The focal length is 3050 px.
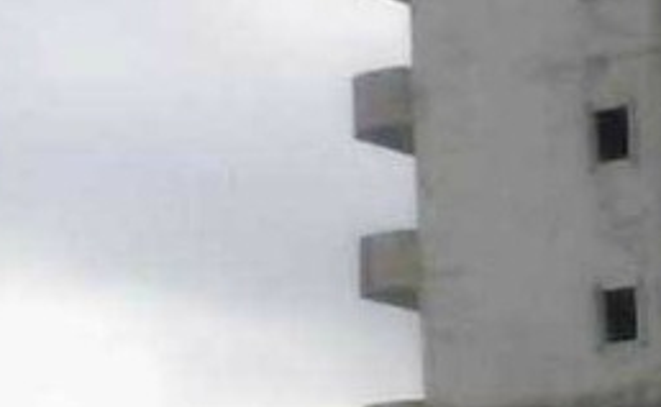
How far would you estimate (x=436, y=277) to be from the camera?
48.7 meters

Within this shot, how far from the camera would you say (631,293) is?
153ft

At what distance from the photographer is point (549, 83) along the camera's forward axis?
47936mm

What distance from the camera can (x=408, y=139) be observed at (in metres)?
50.7

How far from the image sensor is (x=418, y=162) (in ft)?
162

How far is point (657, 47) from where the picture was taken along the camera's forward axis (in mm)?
46904

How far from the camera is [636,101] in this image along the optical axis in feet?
154
